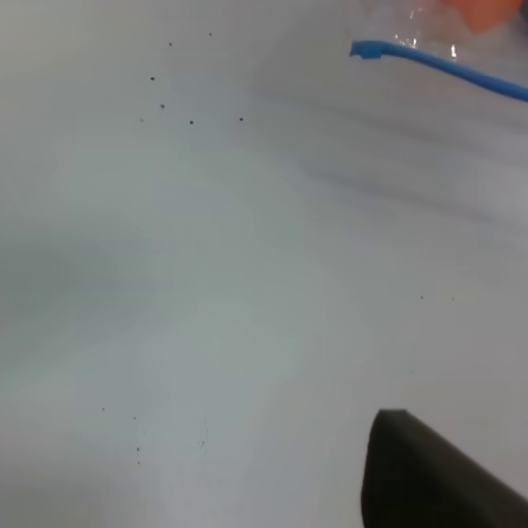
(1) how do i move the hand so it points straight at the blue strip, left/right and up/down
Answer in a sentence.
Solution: Pointing the fingers straight at the blue strip calls for a shift of 14.4 centimeters right and 3.1 centimeters up.
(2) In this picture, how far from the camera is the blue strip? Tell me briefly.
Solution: The depth of the blue strip is 50.0 centimeters.
